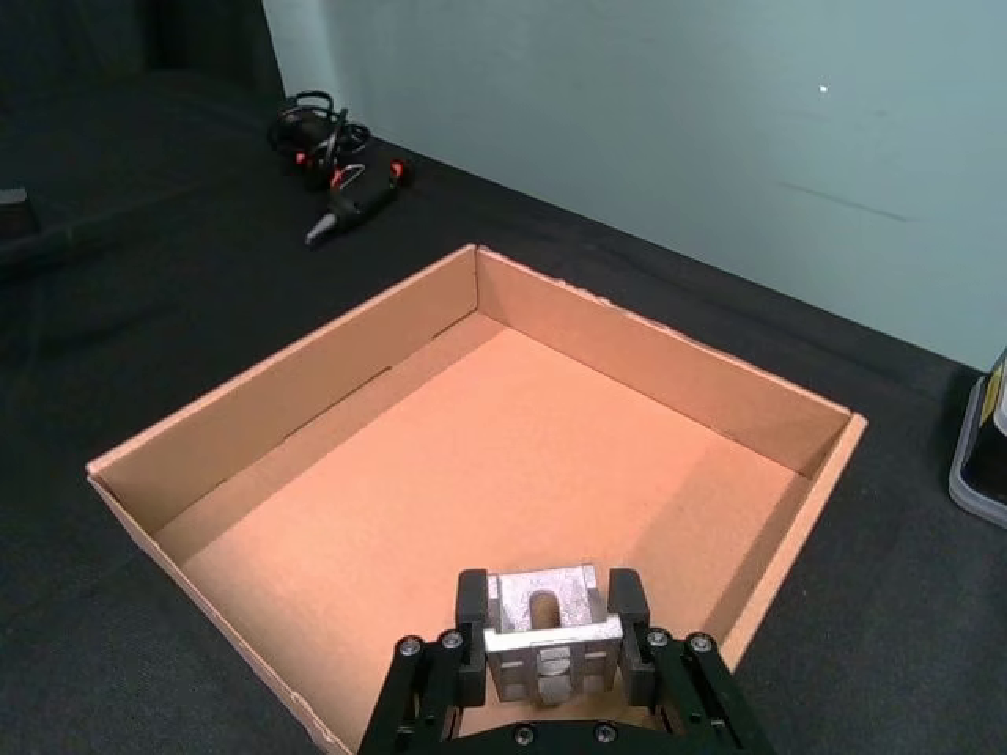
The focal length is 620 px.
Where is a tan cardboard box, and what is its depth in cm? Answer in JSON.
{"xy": [491, 417], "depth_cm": 28.4}
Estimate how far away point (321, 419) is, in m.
0.281
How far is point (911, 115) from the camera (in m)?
0.503
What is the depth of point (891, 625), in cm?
21.5
